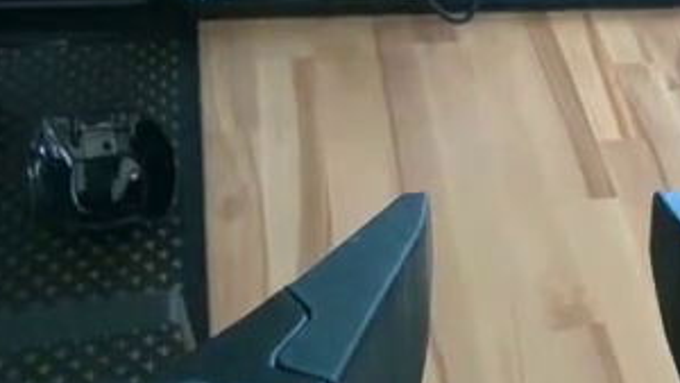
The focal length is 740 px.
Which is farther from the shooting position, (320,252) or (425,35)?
(425,35)

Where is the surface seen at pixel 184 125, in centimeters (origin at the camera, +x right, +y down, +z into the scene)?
(-11.0, -5.0, 57.2)

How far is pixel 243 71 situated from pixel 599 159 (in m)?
0.29

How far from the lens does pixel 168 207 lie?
53.5 cm

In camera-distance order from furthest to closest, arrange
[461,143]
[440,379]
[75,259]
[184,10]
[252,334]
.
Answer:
1. [184,10]
2. [461,143]
3. [75,259]
4. [440,379]
5. [252,334]

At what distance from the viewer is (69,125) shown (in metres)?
0.53

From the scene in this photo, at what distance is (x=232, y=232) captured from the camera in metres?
0.53

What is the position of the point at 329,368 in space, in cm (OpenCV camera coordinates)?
(0.0, 1.4, 6.4)

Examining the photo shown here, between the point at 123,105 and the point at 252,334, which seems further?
the point at 123,105

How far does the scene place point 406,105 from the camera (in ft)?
1.94

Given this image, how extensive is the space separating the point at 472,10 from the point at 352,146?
0.17 metres

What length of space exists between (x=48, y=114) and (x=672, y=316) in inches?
21.41

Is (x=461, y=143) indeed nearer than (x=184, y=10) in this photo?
Yes

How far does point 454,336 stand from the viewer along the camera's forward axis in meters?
0.49

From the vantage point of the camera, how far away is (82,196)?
509 mm

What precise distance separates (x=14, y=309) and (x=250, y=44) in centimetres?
25.5

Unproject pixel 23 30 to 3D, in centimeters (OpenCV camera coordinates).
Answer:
(-23.7, -12.5, 61.1)

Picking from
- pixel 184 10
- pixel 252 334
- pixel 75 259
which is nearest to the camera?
pixel 252 334

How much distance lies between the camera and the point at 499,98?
601 mm

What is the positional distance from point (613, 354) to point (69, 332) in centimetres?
33.3

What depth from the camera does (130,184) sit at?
518 millimetres

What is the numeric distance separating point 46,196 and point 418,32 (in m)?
0.31

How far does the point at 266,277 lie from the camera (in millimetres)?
513
